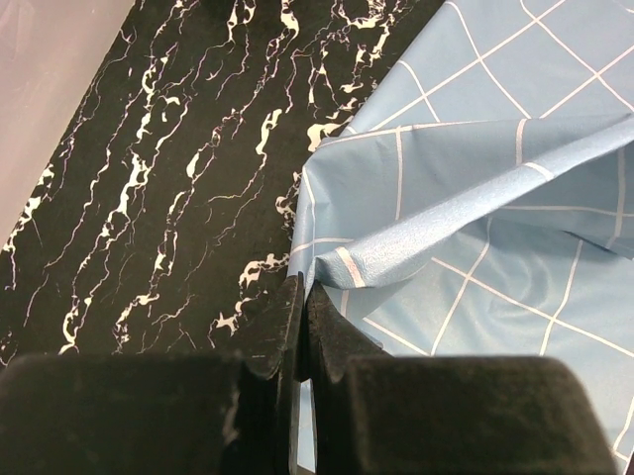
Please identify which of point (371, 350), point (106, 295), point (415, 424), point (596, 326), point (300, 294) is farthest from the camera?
point (106, 295)

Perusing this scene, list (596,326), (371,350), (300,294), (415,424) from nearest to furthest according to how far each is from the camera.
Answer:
(415,424), (371,350), (300,294), (596,326)

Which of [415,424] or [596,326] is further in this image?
[596,326]

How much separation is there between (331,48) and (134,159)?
0.234 meters

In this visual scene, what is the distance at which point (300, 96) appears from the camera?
15.57 inches

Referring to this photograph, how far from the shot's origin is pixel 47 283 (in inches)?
14.88

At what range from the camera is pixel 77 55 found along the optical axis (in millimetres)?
415

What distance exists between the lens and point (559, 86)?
1.231 ft

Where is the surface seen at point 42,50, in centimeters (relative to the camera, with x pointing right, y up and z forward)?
(-26.8, 19.0, 38.4)

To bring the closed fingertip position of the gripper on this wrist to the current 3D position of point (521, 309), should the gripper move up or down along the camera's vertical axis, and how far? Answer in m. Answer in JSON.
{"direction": "down", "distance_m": 0.042}

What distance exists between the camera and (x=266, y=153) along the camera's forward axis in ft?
1.268

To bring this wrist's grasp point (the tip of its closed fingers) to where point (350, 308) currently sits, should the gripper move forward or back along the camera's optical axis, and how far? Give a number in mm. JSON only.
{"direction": "forward", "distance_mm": 188}

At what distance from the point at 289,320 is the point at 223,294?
0.901 ft

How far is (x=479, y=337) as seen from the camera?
1.103 feet

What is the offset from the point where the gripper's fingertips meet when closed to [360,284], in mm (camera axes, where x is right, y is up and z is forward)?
(20, 2, -4)

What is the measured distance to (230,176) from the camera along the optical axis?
385 mm

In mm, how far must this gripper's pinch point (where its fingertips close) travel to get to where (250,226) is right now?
234

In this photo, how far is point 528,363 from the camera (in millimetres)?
34

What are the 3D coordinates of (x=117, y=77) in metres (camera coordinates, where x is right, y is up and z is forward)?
(-0.208, 0.175, 0.415)

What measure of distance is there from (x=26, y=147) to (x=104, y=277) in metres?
0.164

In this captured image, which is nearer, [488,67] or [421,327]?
[421,327]

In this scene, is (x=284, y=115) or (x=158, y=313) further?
(x=284, y=115)

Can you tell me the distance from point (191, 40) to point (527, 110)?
1.160 ft

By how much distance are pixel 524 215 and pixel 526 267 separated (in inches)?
1.95

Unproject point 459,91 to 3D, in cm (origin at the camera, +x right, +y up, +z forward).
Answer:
(14.6, 14.5, 37.6)

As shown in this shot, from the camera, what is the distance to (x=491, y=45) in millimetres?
384

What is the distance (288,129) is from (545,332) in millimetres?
302
